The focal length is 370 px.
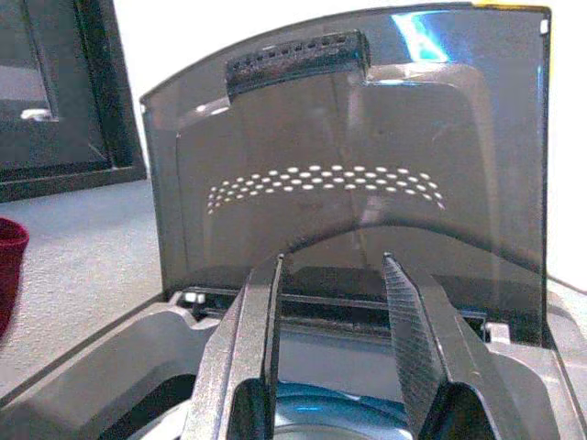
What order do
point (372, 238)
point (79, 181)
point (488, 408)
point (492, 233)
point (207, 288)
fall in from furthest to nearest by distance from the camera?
1. point (79, 181)
2. point (207, 288)
3. point (372, 238)
4. point (492, 233)
5. point (488, 408)

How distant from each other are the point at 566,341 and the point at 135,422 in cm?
41.6

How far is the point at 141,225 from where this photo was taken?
2.186ft

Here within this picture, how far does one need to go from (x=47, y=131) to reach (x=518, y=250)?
623 millimetres

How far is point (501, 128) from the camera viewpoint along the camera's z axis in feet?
0.99

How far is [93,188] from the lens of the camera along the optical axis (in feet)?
1.89

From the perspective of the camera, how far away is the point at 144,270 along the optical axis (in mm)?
666

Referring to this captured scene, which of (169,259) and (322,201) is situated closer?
(322,201)

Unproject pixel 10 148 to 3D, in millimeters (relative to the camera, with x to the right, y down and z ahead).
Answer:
(-384, -90, 501)

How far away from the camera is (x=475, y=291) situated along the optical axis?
0.33 meters

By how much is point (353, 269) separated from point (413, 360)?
12.04 inches

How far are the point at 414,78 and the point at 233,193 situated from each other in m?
0.23

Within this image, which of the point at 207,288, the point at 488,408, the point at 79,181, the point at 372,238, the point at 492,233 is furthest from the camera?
the point at 79,181

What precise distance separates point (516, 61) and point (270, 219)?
270mm

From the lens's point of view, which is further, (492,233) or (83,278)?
(83,278)

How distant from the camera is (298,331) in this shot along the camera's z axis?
38.4 centimetres

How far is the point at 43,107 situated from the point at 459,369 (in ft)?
2.16

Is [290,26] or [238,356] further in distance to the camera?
[290,26]

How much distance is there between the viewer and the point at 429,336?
0.246 ft

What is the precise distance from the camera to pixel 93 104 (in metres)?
0.61

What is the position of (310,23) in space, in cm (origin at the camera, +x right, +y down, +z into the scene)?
(1.5, -18.4, 35.7)

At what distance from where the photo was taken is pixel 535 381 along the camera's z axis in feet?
0.84

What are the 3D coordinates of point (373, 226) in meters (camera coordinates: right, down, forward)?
(0.078, 0.012, 0.366)
